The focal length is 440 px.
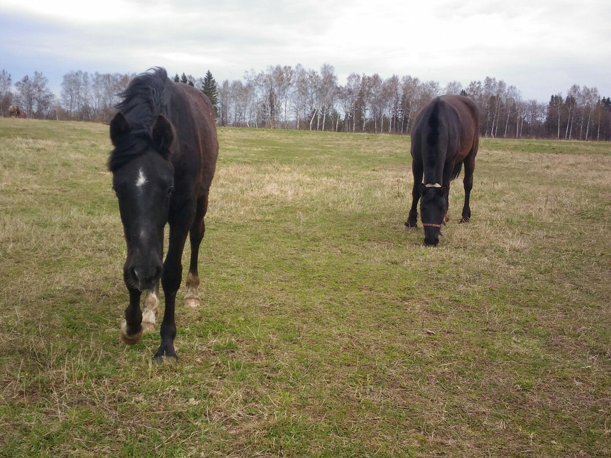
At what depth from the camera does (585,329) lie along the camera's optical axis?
17.3ft

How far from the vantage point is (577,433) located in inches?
134

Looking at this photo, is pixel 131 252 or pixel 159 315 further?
pixel 159 315

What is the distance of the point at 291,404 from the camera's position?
351cm

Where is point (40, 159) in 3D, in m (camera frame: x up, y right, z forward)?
(2.75, -10.56, 16.98)

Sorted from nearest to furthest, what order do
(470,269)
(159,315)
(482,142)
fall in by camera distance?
(159,315) < (470,269) < (482,142)

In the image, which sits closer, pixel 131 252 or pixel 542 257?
pixel 131 252

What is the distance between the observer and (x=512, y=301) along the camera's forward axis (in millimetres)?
6157

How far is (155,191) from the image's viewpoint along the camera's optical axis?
3419mm

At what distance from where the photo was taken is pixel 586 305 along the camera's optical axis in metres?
6.05

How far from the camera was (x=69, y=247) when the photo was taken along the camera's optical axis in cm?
754

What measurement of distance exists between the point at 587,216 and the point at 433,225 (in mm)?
5787

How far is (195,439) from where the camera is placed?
3.02 meters

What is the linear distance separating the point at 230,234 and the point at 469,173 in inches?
259

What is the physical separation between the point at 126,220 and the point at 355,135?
5618 centimetres

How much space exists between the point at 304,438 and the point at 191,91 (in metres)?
4.65

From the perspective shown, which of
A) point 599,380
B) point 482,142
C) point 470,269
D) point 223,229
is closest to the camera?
point 599,380

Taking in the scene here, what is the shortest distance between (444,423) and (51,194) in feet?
40.2

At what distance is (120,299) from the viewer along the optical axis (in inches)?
220

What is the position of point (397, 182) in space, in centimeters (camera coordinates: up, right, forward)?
(188, 366, 1804)

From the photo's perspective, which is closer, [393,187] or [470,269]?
[470,269]

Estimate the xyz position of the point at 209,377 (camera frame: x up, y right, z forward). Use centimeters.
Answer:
(-130, -84, 382)

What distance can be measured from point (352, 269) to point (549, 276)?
3.04 m
